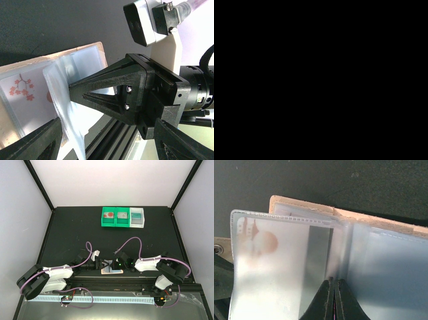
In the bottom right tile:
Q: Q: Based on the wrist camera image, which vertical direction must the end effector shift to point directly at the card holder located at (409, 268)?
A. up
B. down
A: A. up
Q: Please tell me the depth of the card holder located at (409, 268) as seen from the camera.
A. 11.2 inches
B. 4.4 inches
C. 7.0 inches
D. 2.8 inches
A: D. 2.8 inches
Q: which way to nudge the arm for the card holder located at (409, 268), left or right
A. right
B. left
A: A. right
